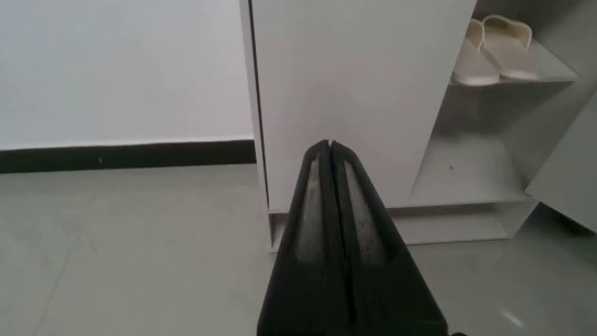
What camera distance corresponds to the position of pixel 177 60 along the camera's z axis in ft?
2.139

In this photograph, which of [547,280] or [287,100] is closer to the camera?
[287,100]

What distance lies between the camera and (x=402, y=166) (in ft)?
1.742

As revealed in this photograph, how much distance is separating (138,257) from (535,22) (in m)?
0.817

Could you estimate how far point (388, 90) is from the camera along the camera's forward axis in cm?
42.9

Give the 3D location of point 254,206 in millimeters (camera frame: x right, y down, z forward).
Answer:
(-95, 81, 755)

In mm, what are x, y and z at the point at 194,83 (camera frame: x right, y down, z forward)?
(-201, -161, 687)

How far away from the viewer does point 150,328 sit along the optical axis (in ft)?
1.930

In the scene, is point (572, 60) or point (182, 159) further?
point (182, 159)

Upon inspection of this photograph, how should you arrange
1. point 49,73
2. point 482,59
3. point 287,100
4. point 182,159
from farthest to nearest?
point 182,159 → point 49,73 → point 482,59 → point 287,100

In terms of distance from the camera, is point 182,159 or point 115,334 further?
point 182,159

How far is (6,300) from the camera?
618 millimetres

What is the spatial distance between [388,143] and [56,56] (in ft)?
1.941

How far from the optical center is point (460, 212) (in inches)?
28.85

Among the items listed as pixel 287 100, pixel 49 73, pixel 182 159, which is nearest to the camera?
pixel 287 100

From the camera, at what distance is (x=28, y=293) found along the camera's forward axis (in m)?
0.625

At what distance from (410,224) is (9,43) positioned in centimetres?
78.9

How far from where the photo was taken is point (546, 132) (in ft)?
1.899

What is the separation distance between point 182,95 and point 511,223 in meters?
0.687

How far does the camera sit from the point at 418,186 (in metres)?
0.625

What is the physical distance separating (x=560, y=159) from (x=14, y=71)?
931 millimetres

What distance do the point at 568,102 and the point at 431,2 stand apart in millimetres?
329

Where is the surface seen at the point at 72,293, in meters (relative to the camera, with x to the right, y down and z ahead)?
(-0.398, 0.221, 0.625)
